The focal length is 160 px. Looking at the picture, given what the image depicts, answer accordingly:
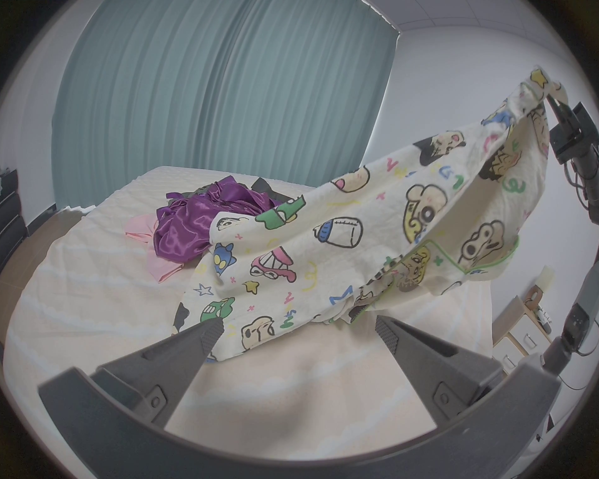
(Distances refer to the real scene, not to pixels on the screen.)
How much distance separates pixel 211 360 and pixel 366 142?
2.284m

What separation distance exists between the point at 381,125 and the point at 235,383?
2.318 meters

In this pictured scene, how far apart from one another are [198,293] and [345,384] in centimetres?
21.1

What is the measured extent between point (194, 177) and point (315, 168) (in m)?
1.248

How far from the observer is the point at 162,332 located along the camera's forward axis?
0.429 ft

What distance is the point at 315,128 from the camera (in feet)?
4.588

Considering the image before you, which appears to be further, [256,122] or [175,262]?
[256,122]

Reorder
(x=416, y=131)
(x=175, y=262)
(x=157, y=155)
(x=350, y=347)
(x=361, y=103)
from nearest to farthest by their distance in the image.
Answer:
1. (x=350, y=347)
2. (x=175, y=262)
3. (x=157, y=155)
4. (x=416, y=131)
5. (x=361, y=103)

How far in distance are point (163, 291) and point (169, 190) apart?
19.39 inches

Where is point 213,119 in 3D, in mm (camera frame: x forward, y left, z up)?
(992, 669, 936)

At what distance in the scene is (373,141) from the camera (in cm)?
168.2

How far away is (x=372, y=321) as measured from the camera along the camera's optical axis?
23.3 cm

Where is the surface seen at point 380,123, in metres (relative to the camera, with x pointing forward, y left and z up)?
(1.558, -0.967, 1.380)

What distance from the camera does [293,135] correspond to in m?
1.344

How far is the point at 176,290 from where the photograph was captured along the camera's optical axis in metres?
0.184

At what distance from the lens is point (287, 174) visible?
5.049ft

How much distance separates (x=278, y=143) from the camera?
1.333 m

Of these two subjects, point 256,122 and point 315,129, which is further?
point 315,129

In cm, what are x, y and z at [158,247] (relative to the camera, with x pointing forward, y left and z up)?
(20.5, 22.1, -1.3)

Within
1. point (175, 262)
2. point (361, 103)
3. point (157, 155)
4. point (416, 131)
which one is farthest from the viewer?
point (361, 103)

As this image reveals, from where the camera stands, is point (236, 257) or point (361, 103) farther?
point (361, 103)

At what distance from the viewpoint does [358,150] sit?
179.0cm

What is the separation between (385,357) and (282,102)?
1668 millimetres
